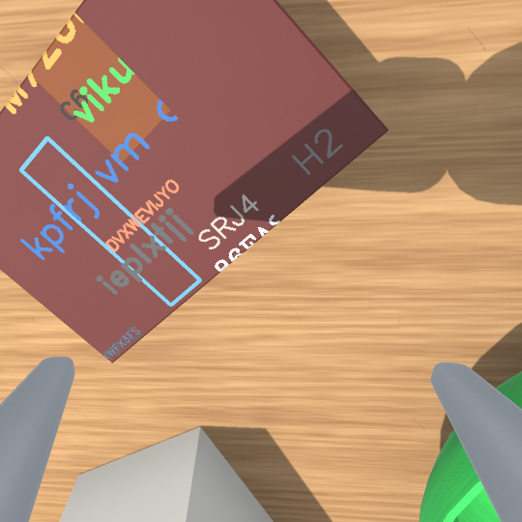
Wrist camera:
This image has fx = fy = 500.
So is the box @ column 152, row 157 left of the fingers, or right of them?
Hmm, left.
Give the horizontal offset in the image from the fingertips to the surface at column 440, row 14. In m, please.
Should be 0.066m to the right.
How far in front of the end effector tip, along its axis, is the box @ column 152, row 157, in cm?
About 7.8cm along the axis.
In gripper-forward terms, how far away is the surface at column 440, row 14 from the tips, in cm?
That'd be 10.1cm.
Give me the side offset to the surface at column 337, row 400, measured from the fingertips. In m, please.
It comes to 0.054m to the right.
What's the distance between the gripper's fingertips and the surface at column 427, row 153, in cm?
Distance is 12.4cm.
